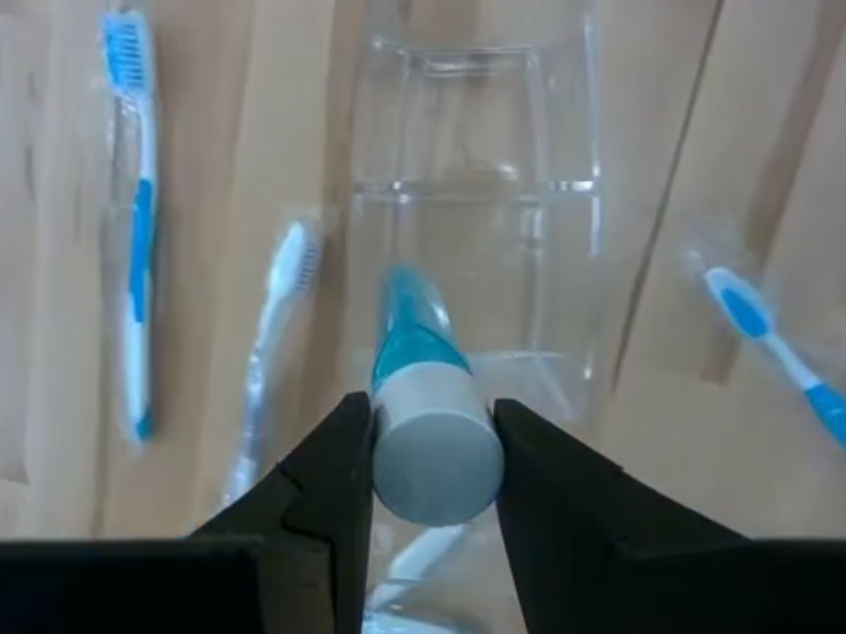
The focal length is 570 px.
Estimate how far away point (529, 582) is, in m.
0.08
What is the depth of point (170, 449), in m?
0.27
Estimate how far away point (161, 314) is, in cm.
25.3
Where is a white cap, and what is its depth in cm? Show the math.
Position in the image: (437, 449)
Endpoints: (438, 363), (438, 525)
Span in pixels = 525 - 363 = 162 px
Real span ~ 2.8 cm
Depth = focal length * real span / span in pixels = 570 * 2.8 / 162 = 9.9 cm
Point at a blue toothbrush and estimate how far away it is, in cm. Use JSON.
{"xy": [735, 296], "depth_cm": 22.1}
